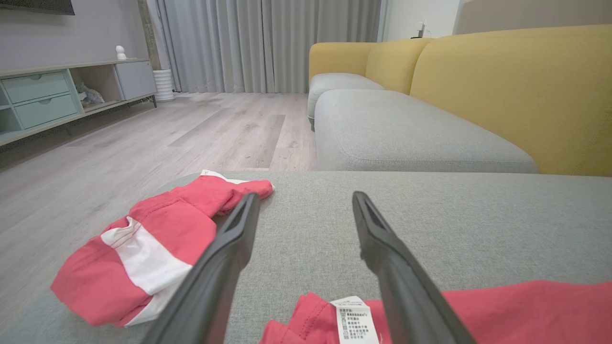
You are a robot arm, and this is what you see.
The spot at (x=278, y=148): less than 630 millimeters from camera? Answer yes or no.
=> No
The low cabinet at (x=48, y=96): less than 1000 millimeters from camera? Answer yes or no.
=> No
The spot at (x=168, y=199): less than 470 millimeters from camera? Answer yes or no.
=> Yes
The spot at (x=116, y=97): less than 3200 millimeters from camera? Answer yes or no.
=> Yes
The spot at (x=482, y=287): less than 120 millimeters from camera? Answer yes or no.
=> No
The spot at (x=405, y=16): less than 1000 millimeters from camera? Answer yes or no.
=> No
